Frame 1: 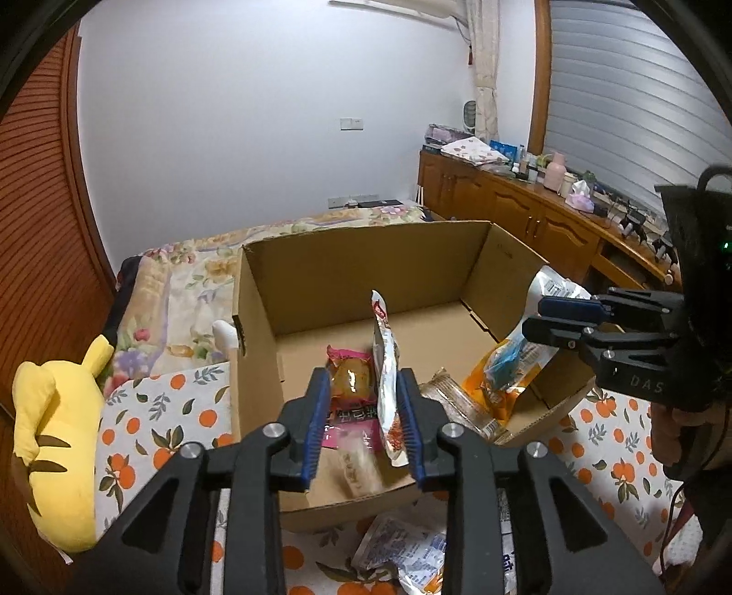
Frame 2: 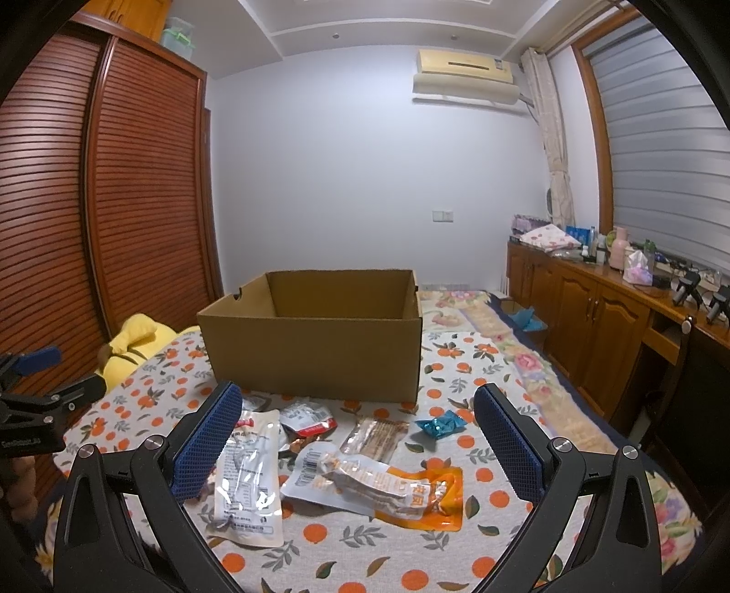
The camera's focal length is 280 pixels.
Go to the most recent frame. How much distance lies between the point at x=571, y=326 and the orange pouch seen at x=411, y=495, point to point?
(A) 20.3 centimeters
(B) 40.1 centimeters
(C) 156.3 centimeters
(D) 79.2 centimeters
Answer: (C) 156.3 centimeters
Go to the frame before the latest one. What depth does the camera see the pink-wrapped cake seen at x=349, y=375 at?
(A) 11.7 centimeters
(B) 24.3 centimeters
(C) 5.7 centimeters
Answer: (B) 24.3 centimeters
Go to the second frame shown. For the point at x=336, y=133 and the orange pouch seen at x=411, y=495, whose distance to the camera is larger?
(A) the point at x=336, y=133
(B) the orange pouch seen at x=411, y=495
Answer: (A) the point at x=336, y=133
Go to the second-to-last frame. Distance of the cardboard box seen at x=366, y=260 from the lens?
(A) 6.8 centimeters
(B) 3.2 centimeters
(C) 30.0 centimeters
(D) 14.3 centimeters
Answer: (C) 30.0 centimeters
